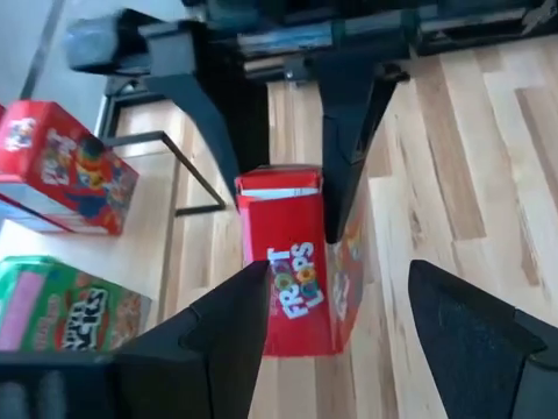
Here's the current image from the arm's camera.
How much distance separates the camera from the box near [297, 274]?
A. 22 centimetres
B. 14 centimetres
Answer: B
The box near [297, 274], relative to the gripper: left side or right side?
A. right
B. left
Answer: B
